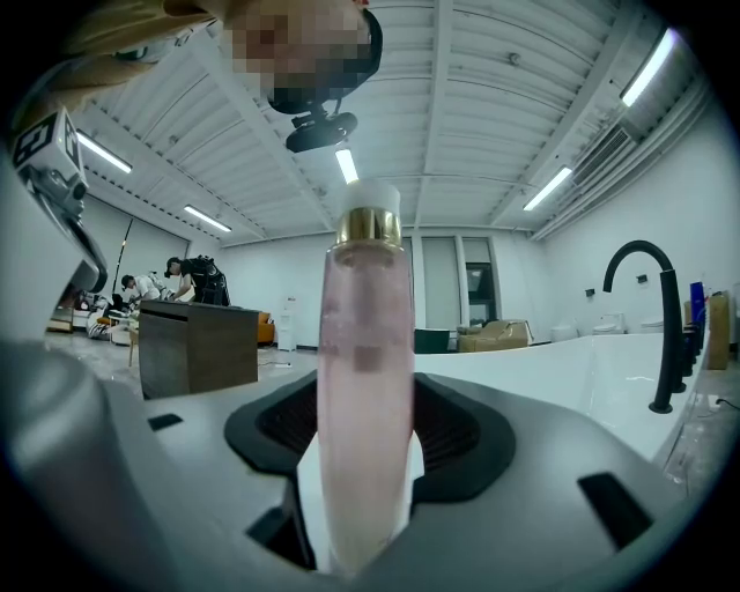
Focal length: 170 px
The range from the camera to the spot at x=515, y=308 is 10ft.
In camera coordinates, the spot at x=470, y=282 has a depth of 12ft.
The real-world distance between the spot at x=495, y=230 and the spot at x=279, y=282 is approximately 17ft.
